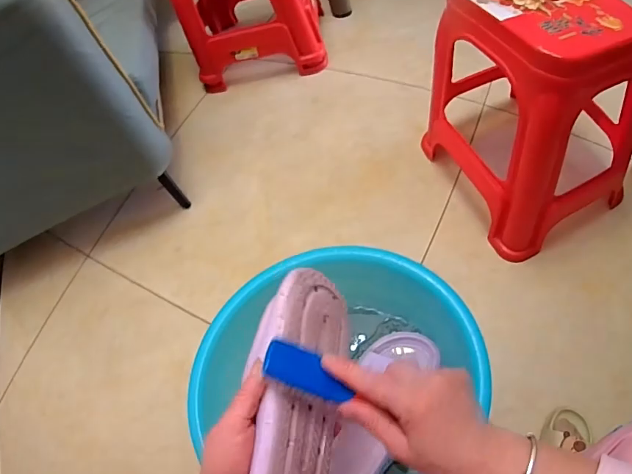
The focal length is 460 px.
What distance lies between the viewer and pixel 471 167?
83.9 cm

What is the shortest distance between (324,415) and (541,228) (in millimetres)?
640

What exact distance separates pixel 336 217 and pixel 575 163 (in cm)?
59.4

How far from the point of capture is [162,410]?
84.6cm

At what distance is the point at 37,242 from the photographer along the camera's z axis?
1198 millimetres

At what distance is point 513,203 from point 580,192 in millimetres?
169

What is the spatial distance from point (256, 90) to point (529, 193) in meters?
0.835

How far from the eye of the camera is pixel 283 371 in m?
0.326

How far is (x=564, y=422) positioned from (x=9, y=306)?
1.417 meters

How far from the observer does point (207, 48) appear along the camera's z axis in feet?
3.901

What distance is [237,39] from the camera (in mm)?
1178

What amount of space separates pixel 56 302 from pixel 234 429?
0.966 metres

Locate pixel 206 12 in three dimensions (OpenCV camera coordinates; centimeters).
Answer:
(-34.3, -77.8, 138.7)

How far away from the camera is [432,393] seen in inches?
11.78

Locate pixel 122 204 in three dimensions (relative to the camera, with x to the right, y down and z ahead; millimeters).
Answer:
(-534, -97, 1181)

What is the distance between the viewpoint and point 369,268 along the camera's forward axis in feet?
1.915

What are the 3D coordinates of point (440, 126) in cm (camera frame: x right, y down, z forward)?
(26.4, -23.2, 90.9)

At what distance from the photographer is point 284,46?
3.922 feet
